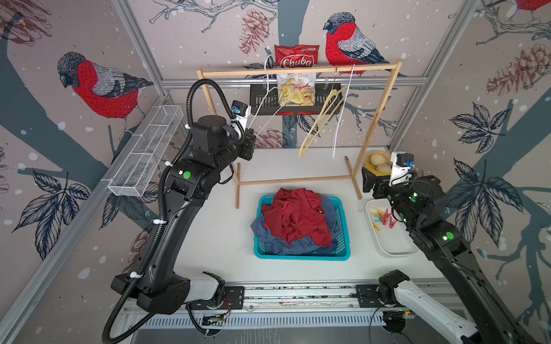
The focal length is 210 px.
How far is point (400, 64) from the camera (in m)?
0.624
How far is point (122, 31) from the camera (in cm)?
74.2
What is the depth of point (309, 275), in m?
0.816
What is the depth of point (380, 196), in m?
0.595
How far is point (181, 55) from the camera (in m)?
0.872
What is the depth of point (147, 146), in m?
0.815
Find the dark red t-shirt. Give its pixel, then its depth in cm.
(293, 213), 69.8 cm
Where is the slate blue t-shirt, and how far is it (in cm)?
(272, 242), 80.0 cm
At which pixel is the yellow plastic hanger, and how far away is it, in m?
(304, 151), 0.710 m
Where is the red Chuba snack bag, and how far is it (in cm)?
(298, 56), 85.9 cm
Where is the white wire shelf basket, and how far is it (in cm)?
(131, 180), 70.8 cm
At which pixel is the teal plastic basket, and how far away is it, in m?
(343, 250), 0.782 m
